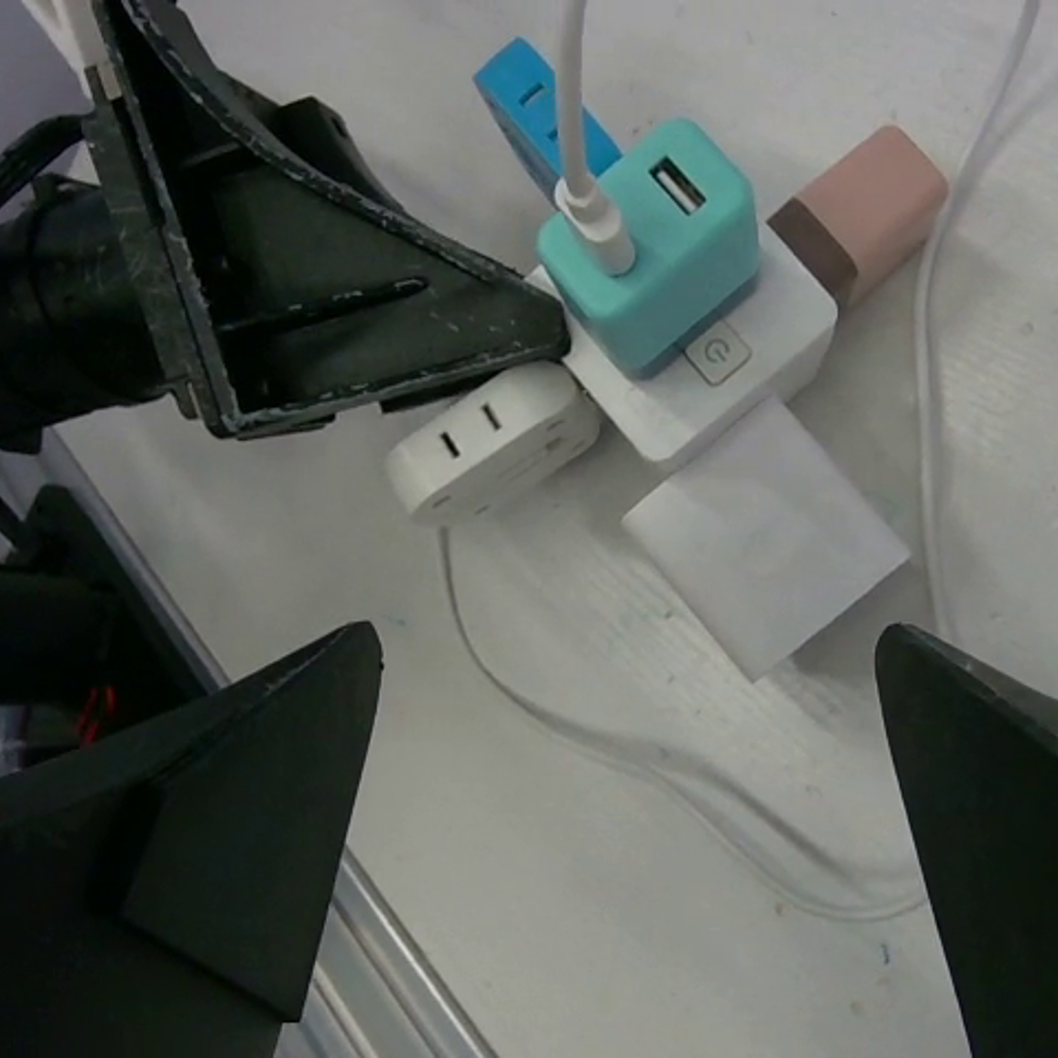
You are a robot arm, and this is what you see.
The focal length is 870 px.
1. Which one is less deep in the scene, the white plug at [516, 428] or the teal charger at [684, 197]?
The teal charger is nearer the lens.
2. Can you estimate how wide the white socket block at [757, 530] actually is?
My estimate is 5.0 cm.
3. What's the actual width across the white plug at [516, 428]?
Just about 5.3 cm.
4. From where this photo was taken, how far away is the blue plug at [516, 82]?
I'd estimate 21.9 cm.
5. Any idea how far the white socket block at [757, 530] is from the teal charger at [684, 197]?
It comes to 8.4 cm.
